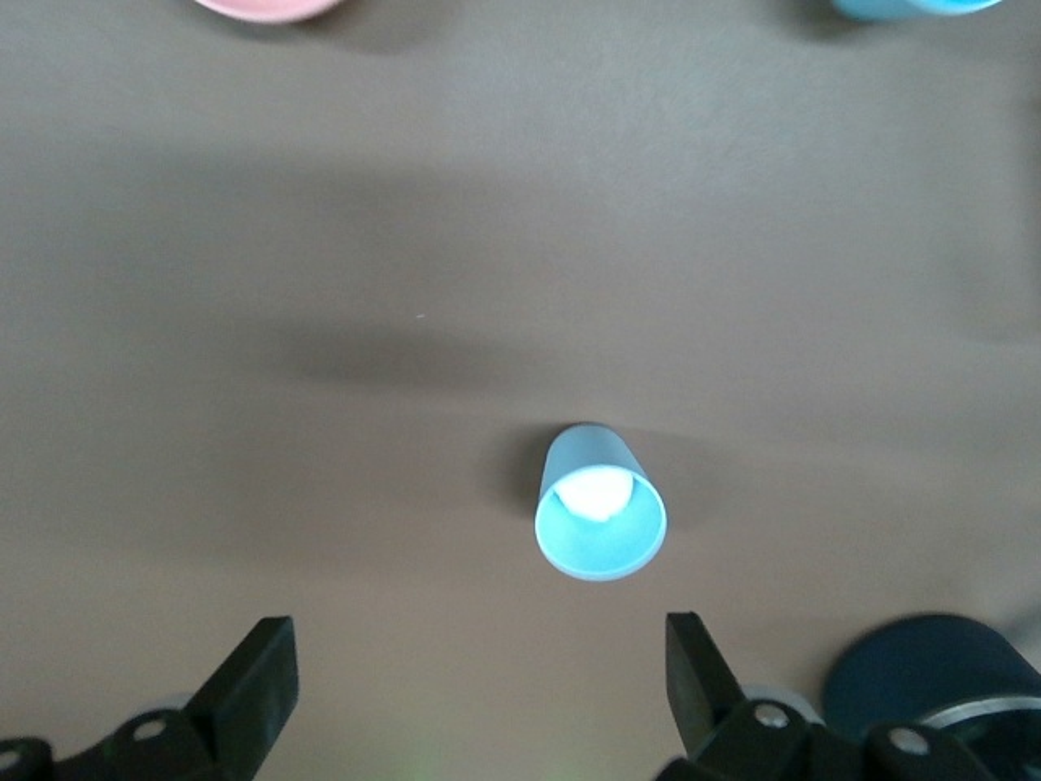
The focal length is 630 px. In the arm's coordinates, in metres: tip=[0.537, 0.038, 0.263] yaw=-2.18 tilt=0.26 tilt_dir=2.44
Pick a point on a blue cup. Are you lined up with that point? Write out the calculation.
Blue cup: pixel (602, 521)
Spot straight below the gripper: (512, 338)
Gap right in the picture: about 0.060 m
Gap up in the picture: about -0.117 m
Picture right, in the arm's axes = (cos(yaw), sin(yaw)) = (cos(-2.18), sin(-2.18)) = (-0.572, -0.820)
Picture up, in the arm's axes = (-sin(yaw), cos(yaw)) = (0.820, -0.572)
Move = gap right * picture right + gap up * picture up = 0.060 * (-0.572, -0.820) + (-0.117) * (0.820, -0.572) = (-0.130, 0.018) m
New position = tip + move = (0.537, 0.038) + (-0.130, 0.018) = (0.407, 0.056) m
Distance to move = sqrt((-0.130)^2 + 0.018^2) = 0.131 m
Lined up (within 0.02 m)? 0.131 >= 0.02, so no
